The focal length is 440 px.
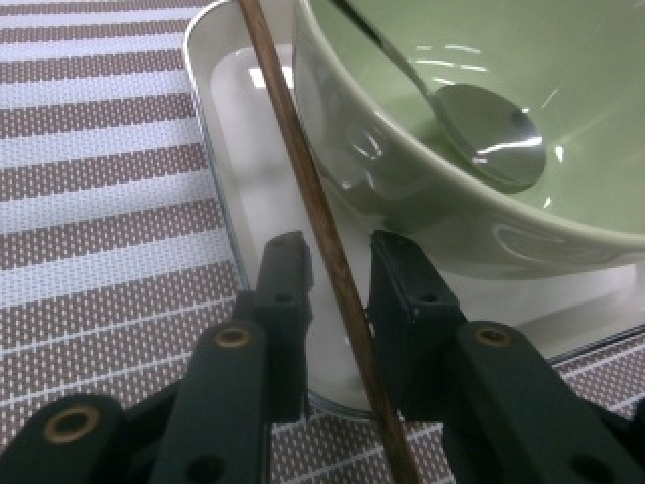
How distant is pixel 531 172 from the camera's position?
0.152 metres

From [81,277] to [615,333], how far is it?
0.514 feet

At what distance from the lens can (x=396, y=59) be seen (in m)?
0.118

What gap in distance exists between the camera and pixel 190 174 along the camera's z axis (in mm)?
141

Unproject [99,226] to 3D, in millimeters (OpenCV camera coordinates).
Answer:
(-67, -5, 127)

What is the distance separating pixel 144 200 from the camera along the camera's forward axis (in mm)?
134

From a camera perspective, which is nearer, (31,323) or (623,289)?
(31,323)

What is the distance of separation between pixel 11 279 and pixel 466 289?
134 millimetres

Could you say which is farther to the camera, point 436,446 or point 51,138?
point 51,138

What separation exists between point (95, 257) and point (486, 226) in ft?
0.342

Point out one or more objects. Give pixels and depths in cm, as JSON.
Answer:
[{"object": "white rounded-square dish", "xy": [222, 190], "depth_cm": 13.8}, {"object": "shiny metal spoon", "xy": [474, 115], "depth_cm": 15.1}]

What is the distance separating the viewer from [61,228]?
0.405ft

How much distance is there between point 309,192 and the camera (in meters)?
0.117

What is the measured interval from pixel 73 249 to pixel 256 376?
0.298ft

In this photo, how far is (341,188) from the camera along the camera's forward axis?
0.336 feet

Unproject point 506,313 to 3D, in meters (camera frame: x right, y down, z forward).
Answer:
(0.058, 0.023, 0.142)

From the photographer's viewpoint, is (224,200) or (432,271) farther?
(224,200)

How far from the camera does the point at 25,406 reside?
102mm
